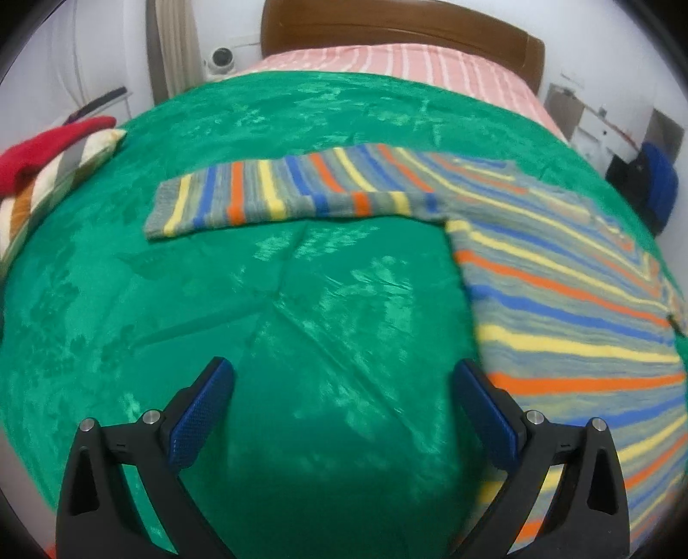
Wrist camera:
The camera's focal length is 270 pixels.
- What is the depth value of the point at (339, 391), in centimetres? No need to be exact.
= 10
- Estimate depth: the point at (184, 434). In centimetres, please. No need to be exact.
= 6
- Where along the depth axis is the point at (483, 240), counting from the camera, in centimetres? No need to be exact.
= 16
